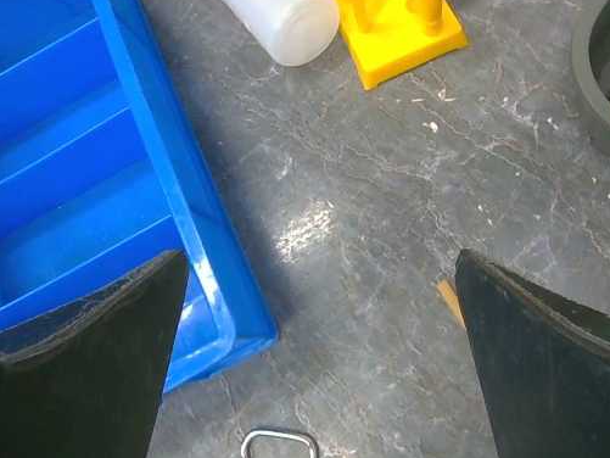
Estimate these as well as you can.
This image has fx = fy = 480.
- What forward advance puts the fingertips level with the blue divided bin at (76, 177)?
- 155 mm
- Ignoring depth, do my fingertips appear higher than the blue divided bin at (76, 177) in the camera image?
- No
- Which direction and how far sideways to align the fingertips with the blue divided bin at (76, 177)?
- Left: 178 mm
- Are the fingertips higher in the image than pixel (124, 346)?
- Yes
